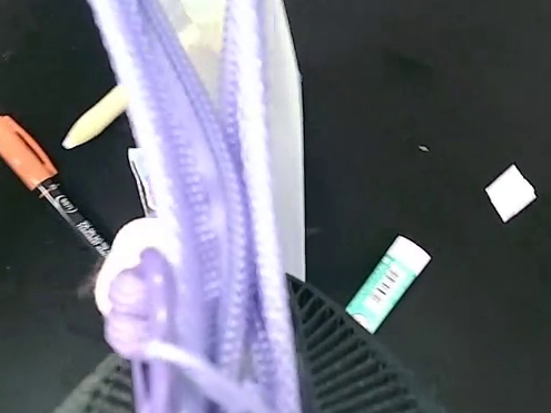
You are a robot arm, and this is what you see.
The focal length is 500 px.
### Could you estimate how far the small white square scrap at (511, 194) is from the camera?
I'd say 28.8 centimetres.

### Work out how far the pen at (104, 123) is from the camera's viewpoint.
Approximately 26.6 centimetres.

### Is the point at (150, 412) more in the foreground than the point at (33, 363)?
Yes

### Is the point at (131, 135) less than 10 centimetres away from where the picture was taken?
No

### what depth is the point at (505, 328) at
29.1 centimetres.

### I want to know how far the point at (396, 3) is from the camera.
The camera is 27.9 centimetres from the point at (396, 3).

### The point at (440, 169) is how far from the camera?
The point at (440, 169) sits about 28.4 centimetres away.

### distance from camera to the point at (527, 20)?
Approximately 28.4 centimetres.

